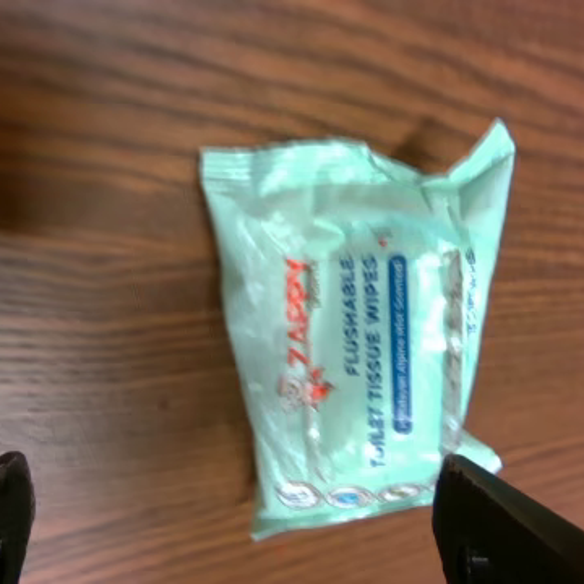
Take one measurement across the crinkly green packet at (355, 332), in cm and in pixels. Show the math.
Actual size ~ 7.1 cm
Edge pixels: (232, 344), (482, 320)
Size in pixels = sqrt((482 - 232)**2 + (344 - 320)**2) = 251 px
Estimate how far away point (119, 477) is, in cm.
17.0
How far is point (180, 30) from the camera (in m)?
0.125
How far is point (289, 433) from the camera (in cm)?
15.1
